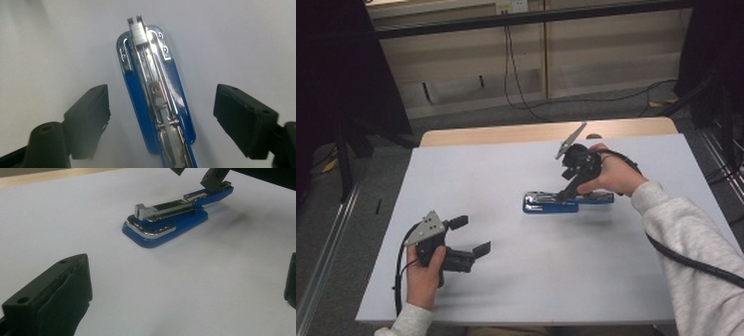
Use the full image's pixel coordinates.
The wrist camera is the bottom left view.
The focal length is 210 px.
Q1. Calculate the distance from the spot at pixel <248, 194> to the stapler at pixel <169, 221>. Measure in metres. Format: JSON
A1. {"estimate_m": 0.272}

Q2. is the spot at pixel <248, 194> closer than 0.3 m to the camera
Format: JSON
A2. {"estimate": false}

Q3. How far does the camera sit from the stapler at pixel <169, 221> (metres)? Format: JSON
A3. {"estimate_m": 0.272}

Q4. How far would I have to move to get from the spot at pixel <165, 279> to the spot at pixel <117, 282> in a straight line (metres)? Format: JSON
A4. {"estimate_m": 0.048}

